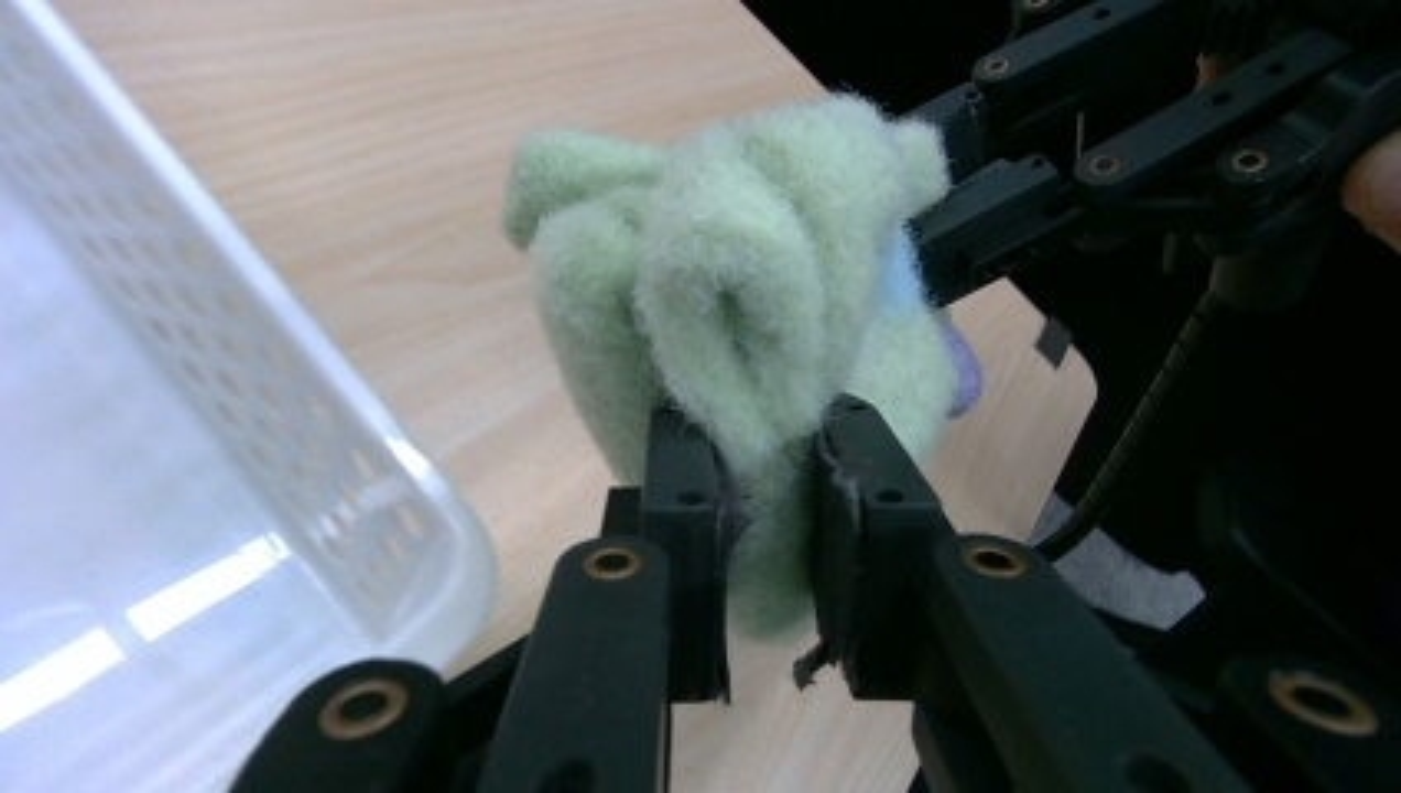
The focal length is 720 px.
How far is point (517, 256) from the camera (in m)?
0.289
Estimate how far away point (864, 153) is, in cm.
9.7
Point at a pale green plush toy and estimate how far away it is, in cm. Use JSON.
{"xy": [731, 299], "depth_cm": 8.6}
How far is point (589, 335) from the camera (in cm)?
9.4
